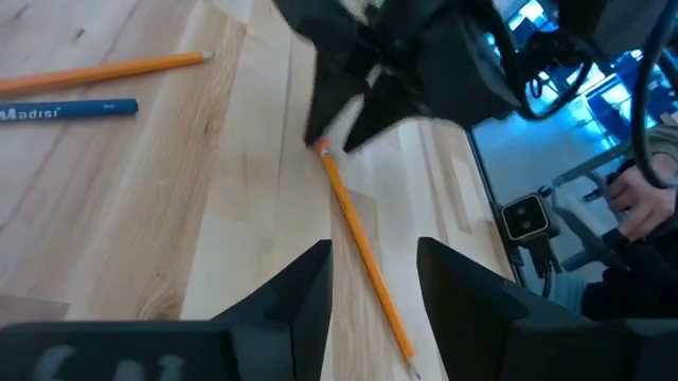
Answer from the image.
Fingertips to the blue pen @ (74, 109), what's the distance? I estimate 0.177 metres.
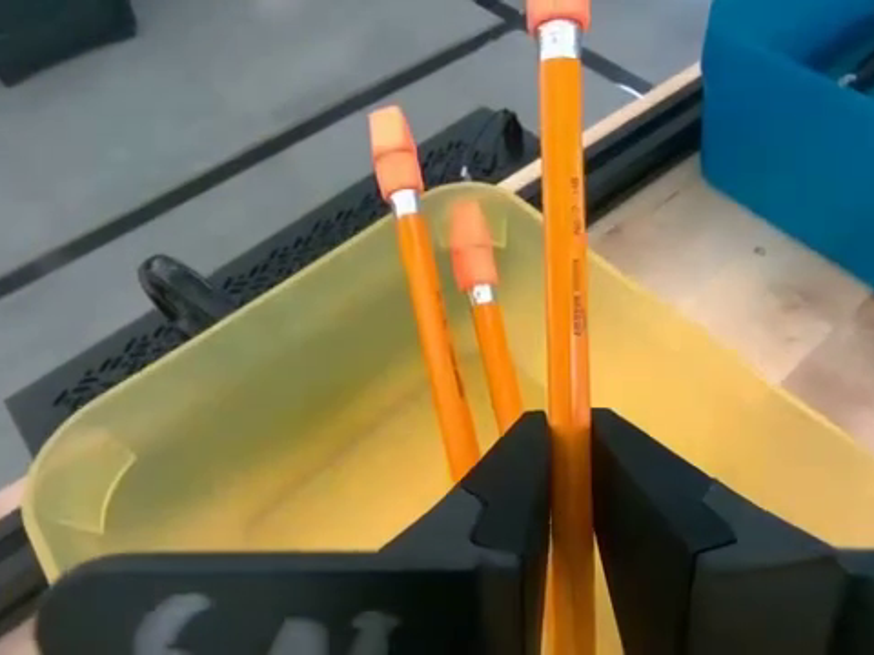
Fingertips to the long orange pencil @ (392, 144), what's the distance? I estimate 0.083 metres.
